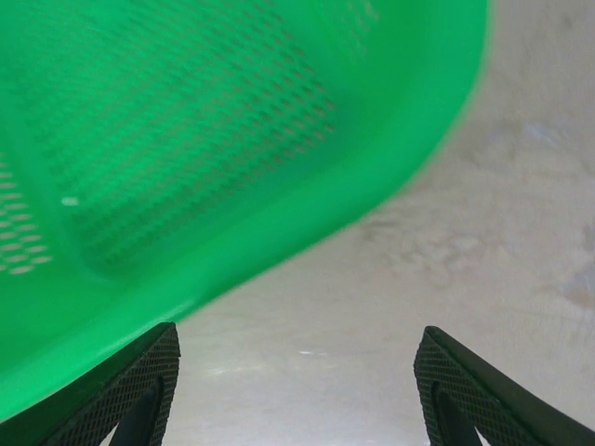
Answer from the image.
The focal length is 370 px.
Tell me the distance between the camera and the spot at <242, 140>. Report lengths in meters. Return JSON.
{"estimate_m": 0.206}
Which is nearer to us in this shot, the spot at <486, 396> or the spot at <533, 203>? Return JSON.
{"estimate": "spot at <486, 396>"}
What's the camera depth reading for the spot at <520, 93>? Report lengths in meters. Return JSON.
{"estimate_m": 0.181}
How distant is the spot at <486, 396> from the spot at <242, 140>? Report lengths in meters. Return JSON.
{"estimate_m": 0.174}
Where along the depth axis is the spot at <402, 78>, counting from the camera? Report lengths in meters. Return JSON.
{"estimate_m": 0.191}
Report the depth value at the spot at <87, 245>. Report lengths in meters. Return JSON.
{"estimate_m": 0.224}
